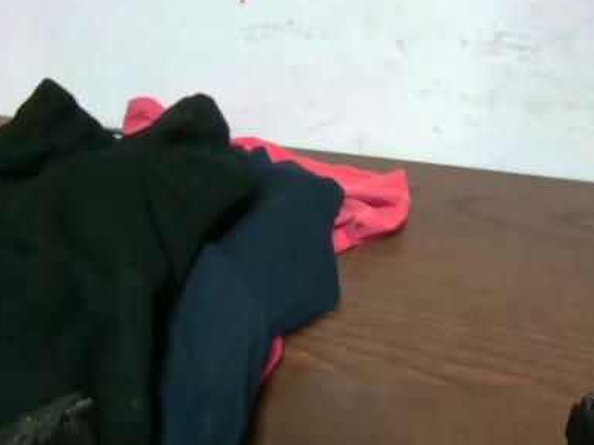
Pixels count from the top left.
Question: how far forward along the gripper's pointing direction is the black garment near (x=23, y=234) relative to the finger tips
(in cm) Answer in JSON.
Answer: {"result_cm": 18.9}

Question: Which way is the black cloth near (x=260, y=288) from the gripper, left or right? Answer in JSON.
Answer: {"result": "left"}

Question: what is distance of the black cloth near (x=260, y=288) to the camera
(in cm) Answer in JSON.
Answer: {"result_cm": 30.4}

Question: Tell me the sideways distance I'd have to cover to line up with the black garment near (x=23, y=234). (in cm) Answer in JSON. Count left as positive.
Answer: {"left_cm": 18.2}

